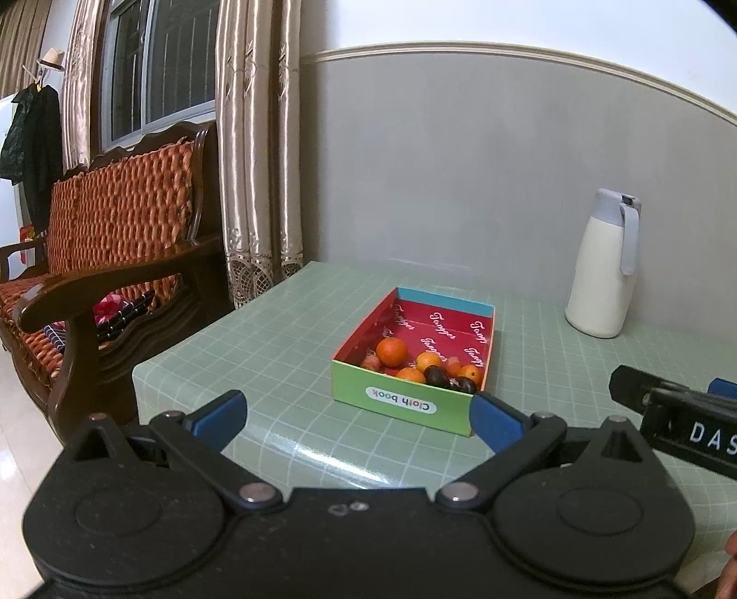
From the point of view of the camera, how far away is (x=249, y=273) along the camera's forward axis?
0.805 m

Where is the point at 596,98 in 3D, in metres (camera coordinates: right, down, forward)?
(0.478, -0.434, 0.475)

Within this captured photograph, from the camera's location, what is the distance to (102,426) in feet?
0.236

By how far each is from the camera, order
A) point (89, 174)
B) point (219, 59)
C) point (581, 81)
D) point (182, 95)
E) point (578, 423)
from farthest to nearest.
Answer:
point (89, 174)
point (182, 95)
point (219, 59)
point (581, 81)
point (578, 423)

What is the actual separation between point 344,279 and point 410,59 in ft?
1.722

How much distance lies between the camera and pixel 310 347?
0.497m

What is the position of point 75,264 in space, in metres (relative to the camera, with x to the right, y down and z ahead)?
(-1.306, -0.215, 1.149)

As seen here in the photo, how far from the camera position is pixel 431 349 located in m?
0.494

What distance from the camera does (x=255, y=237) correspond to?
763mm

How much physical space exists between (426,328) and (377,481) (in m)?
0.303

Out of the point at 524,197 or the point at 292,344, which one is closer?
the point at 292,344

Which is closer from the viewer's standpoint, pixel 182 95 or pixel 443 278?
pixel 443 278

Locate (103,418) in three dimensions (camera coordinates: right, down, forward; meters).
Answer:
(-0.076, 0.032, 0.076)

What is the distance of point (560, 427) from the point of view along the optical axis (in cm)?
8.2

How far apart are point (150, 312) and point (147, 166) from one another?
48.8 centimetres

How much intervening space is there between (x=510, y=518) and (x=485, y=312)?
0.491 meters

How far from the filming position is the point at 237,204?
74.9cm

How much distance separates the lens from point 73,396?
20.08 inches

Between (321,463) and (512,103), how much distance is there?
2.347ft

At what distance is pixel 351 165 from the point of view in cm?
76.1

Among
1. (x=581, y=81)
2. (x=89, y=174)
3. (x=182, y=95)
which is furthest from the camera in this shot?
(x=89, y=174)

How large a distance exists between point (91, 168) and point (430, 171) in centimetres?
145.2

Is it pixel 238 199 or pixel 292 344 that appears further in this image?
pixel 238 199
